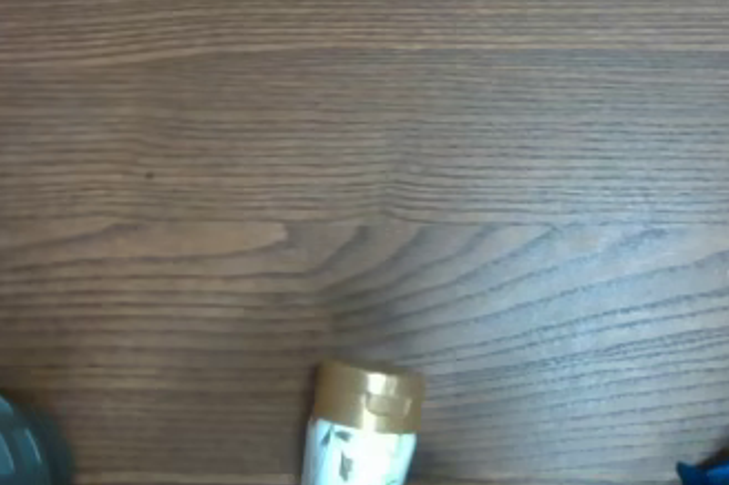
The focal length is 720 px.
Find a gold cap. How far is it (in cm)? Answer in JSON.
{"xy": [371, 395], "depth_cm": 30.3}
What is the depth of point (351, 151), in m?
0.358
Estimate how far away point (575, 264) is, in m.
0.356
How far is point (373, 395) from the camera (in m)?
0.303
